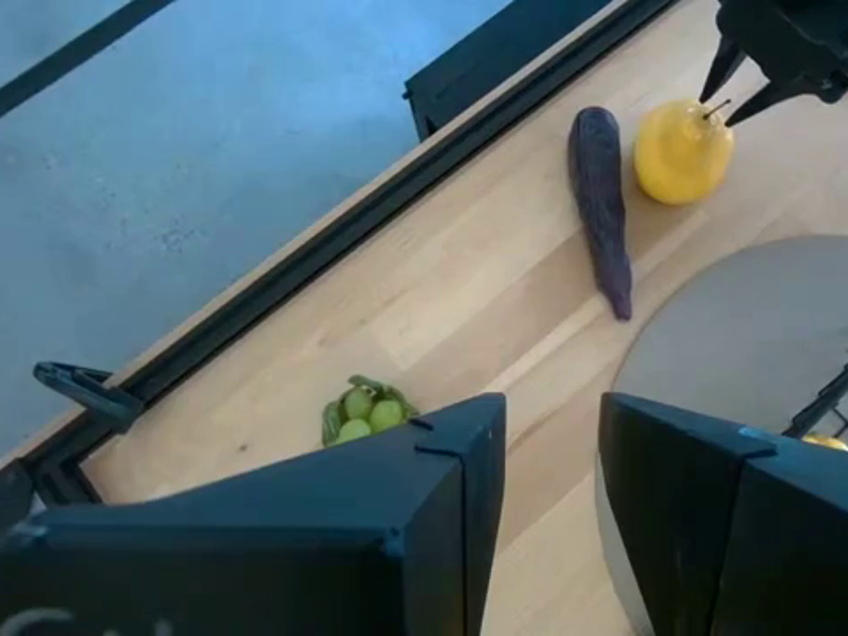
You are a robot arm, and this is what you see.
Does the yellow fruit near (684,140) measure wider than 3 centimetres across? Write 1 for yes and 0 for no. 1
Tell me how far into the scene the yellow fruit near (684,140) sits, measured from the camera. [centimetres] About 39.2 centimetres from the camera.
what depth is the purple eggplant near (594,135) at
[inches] About 17.0 inches.
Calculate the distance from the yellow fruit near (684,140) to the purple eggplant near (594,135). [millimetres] 70 millimetres
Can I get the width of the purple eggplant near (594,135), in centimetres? 3.3 centimetres, roughly.
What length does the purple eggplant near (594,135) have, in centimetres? 14.6 centimetres, roughly.
